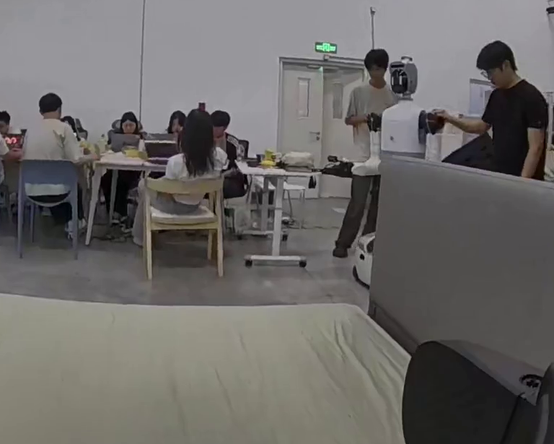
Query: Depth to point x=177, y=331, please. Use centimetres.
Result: Approx. 116.3 centimetres
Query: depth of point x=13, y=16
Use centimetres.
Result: Approx. 470.8 centimetres
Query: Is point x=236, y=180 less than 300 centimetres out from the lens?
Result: No
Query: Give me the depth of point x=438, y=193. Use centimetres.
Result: Approx. 103.7 centimetres
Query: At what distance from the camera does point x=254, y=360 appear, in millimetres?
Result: Approx. 1060 millimetres
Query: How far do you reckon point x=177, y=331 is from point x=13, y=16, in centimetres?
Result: Approx. 606.9 centimetres
